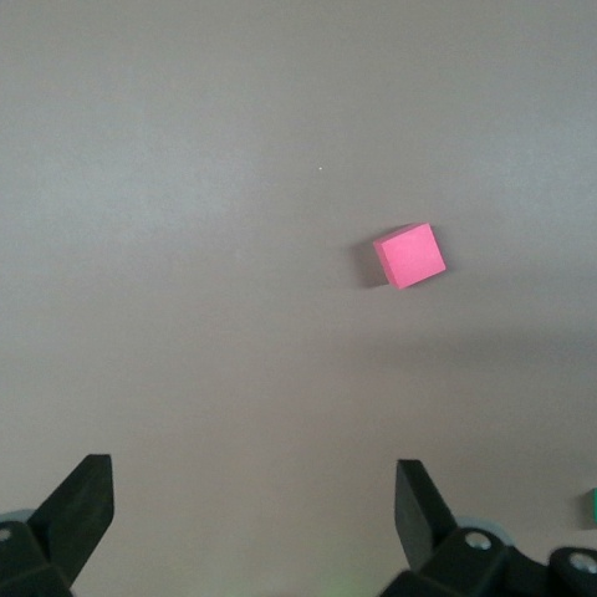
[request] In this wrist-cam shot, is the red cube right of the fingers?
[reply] yes
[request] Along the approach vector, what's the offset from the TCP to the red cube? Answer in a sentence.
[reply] Moving straight along its axis, the tool tip reaches the level of the red cube after 402 mm.
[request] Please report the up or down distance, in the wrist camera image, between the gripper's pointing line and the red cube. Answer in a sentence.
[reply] Aligning the fingers with the red cube, as seen in the wrist camera, takes a vertical move of 82 mm up.
